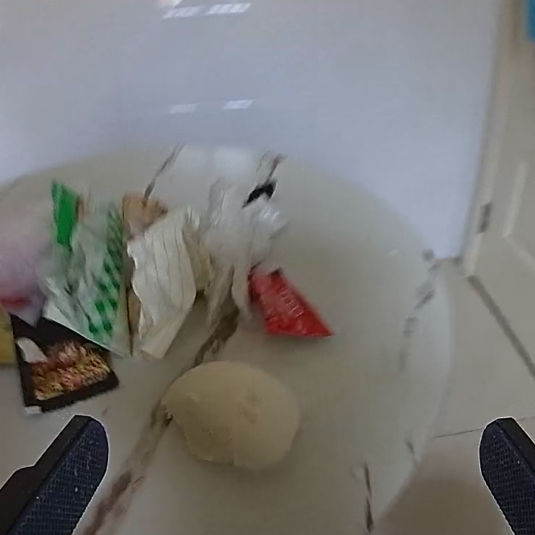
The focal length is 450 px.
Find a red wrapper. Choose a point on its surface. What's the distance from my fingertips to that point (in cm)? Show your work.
Where the fingertips would meet: at (295, 420), depth: about 12.9 cm
Red wrapper: at (288, 314), depth: about 24.8 cm
Ahead = object depth - fingertip depth = 24.8 - 12.9 = 11.9 cm
Right of the fingertips: about -0.3 cm
Down from the fingertips: about -2.7 cm
Total distance = sqrt(ahead^2 + right^2 + down^2) = sqrt(11.9^2 + (-0.3)^2 + (-2.7)^2) = 12.2 cm
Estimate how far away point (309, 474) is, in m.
0.172
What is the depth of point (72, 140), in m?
1.172
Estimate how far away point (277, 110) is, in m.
1.210
